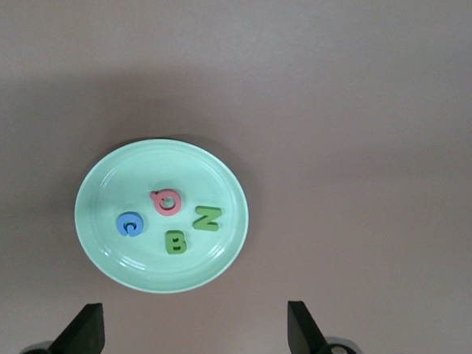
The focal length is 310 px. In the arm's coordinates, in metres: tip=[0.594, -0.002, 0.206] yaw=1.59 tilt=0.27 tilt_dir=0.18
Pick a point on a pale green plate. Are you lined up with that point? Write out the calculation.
Pale green plate: at (189, 164)
Spot straight below the gripper: (196, 176)
Offset right in the picture ~ -0.008 m
Offset up in the picture ~ 0.016 m
Picture right, in the arm's axes = (cos(yaw), sin(yaw)) = (cos(1.59), sin(1.59)) = (-0.019, 1.000)
Picture up, in the arm's axes = (-sin(yaw), cos(yaw)) = (-1.000, -0.019)
Move = offset right * picture right + offset up * picture up = -0.008 * (-0.019, 1.000) + 0.016 * (-1.000, -0.019) = (-0.016, -0.008) m
Goal = tip + move = (0.594, -0.002) + (-0.016, -0.008) = (0.578, -0.010) m
Length of the move = sqrt((-0.016)**2 + (-0.008)**2) = 0.018 m
Lined up (within 0.02 m)? 0.018 < 0.02, so yes
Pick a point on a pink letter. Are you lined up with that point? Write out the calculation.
Pink letter: at (166, 202)
Spot straight below the gripper: (196, 176)
Offset right in the picture ~ -0.038 m
Offset up in the picture ~ -0.031 m
Picture right, in the arm's axes = (cos(yaw), sin(yaw)) = (cos(1.59), sin(1.59)) = (-0.019, 1.000)
Picture up, in the arm's axes = (-sin(yaw), cos(yaw)) = (-1.000, -0.019)
Move = offset right * picture right + offset up * picture up = -0.038 * (-0.019, 1.000) + (-0.031) * (-1.000, -0.019) = (0.032, -0.037) m
Goal = tip + move = (0.594, -0.002) + (0.032, -0.037) = (0.626, -0.039) m
Length of the move = sqrt(0.032**2 + (-0.037)**2) = 0.049 m
Lined up (within 0.02 m)? 0.049 >= 0.02, so no
